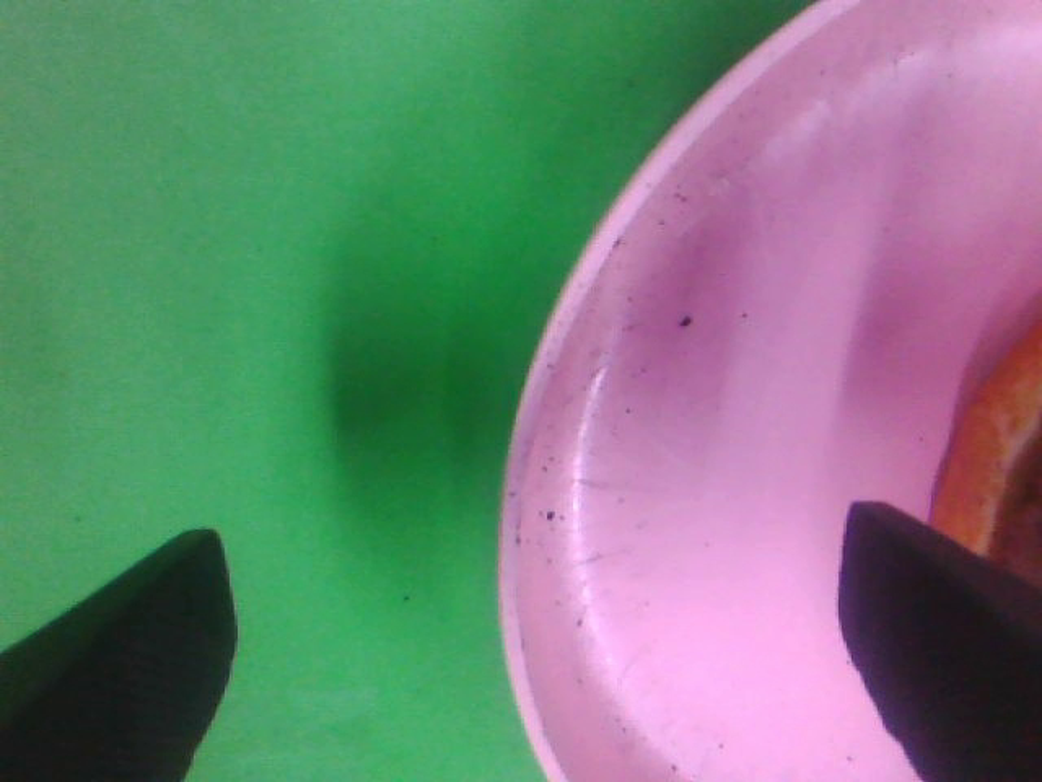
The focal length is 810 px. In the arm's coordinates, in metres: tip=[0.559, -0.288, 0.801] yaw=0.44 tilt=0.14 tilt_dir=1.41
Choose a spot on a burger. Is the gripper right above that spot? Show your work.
Burger: at (995, 450)
Spot straight below the gripper: (500, 468)
Offset right in the image ~ 0.092 m
Offset up in the image ~ 0.007 m
Image right, in the arm's axes = (cos(yaw), sin(yaw)) = (cos(0.44), sin(0.44)) = (0.905, 0.426)
Image up, in the arm's axes = (-sin(yaw), cos(yaw)) = (-0.426, 0.905)
Move = offset right * image right + offset up * image up = 0.092 * (0.905, 0.426) + 0.007 * (-0.426, 0.905) = (0.080, 0.046) m
Target = tip + move = (0.559, -0.288) + (0.080, 0.046) = (0.639, -0.242) m
Distance to move = sqrt(0.080**2 + 0.046**2) = 0.092 m
Lined up (within 0.02 m)? 0.092 >= 0.02, so no
